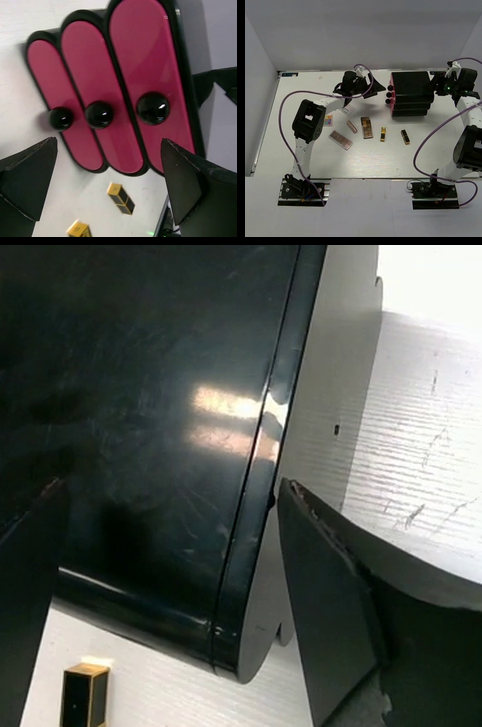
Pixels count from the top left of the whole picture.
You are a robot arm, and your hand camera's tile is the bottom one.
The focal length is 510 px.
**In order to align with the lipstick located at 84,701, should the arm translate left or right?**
Left for the lipstick located at 84,701.

